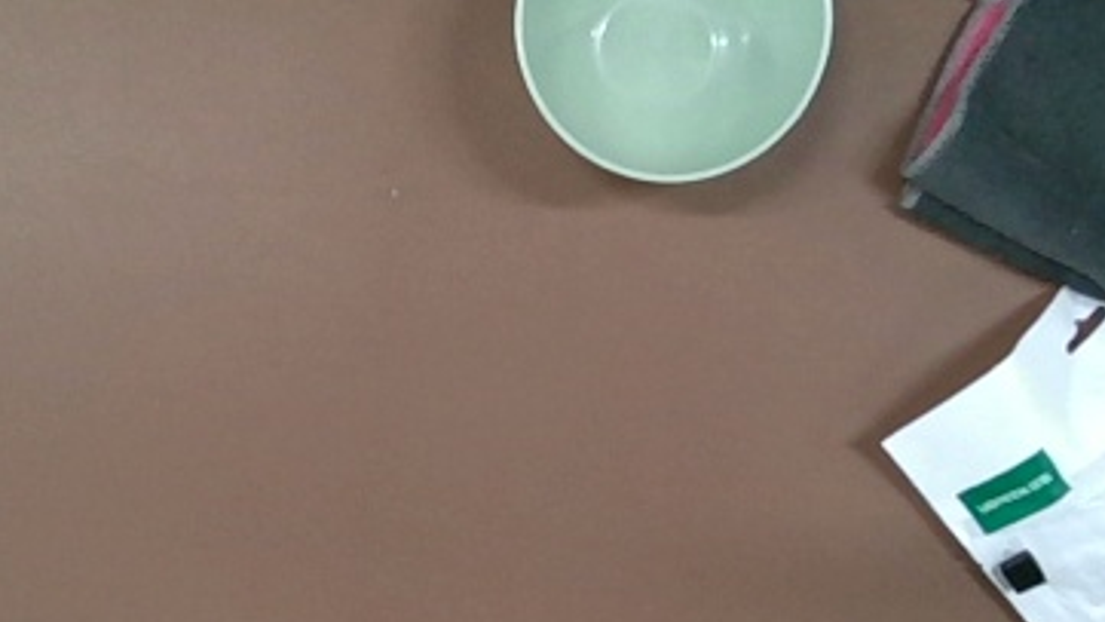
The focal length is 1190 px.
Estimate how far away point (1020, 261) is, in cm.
50.4
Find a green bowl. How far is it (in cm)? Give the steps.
Location: (674, 7)
Edge pixels: (515, 19), (831, 19)
Apparent size = 831 - 515 = 316 px
Physical size ≈ 12.2 cm
Depth = focal length · physical size / apparent size = 1190 · 12.2 / 316 = 45.9 cm
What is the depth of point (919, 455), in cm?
51.6
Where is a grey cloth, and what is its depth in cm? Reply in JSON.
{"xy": [1075, 154], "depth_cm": 48.8}
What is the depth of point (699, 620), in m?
0.535
